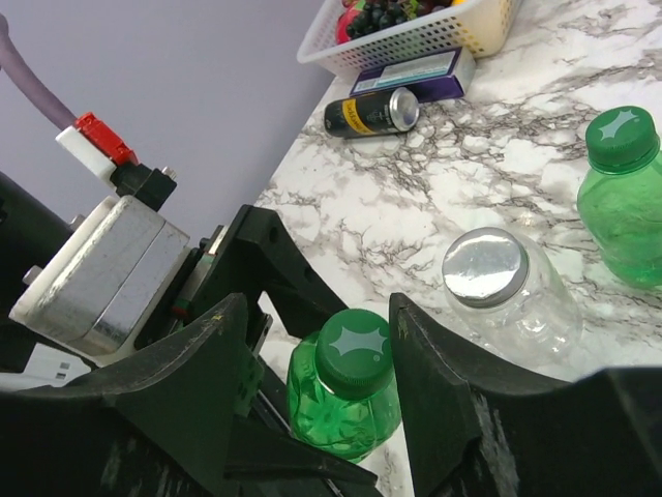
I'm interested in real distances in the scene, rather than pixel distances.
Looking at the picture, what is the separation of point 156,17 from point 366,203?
0.431m

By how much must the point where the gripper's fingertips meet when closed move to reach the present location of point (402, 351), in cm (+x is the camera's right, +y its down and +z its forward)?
(2.6, 1.0, -3.1)

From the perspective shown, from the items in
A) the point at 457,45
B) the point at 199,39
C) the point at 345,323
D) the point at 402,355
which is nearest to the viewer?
the point at 402,355

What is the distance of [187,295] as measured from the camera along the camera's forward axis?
166 mm

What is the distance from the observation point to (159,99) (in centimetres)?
64.5

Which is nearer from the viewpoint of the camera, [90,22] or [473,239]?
[473,239]

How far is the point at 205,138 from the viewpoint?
70.2cm

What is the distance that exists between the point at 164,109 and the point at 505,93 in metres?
0.510

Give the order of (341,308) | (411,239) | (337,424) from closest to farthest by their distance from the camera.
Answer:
(337,424), (341,308), (411,239)

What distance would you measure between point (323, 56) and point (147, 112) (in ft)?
0.956

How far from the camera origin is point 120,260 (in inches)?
4.38

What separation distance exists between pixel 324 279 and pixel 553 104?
1.094ft

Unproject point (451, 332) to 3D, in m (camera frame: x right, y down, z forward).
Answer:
(0.030, 0.021, 0.103)

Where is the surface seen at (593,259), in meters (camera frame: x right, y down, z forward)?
(0.217, 0.007, 0.337)

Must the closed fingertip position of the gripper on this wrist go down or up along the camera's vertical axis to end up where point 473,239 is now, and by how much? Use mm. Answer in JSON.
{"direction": "up", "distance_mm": 27}

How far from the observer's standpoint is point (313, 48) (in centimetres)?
66.6

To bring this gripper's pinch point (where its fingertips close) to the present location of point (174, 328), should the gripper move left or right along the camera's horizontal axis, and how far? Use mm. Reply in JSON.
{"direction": "left", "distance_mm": 59}

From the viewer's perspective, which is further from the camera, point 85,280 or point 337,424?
point 337,424

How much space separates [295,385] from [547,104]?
0.415 metres

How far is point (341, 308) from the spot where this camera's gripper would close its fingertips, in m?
0.073

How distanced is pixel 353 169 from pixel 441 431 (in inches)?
21.69

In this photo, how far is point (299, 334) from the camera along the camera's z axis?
0.820 feet

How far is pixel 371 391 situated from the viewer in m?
0.143

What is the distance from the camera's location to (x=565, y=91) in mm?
427

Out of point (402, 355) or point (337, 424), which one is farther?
point (337, 424)

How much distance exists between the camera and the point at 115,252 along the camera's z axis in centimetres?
11.1

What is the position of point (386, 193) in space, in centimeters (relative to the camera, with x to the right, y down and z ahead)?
(6.9, -7.6, 53.7)
